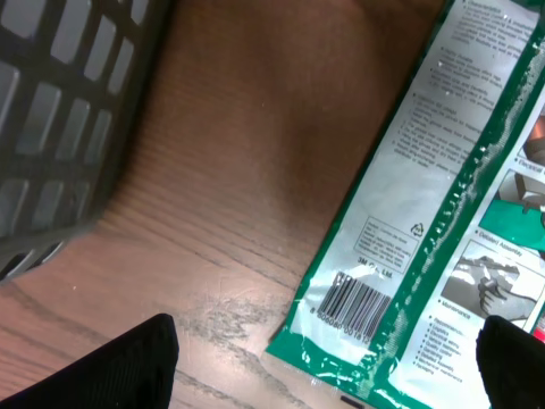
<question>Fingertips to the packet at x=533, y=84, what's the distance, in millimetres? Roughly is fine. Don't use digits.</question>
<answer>Two hundred one millimetres.</answer>
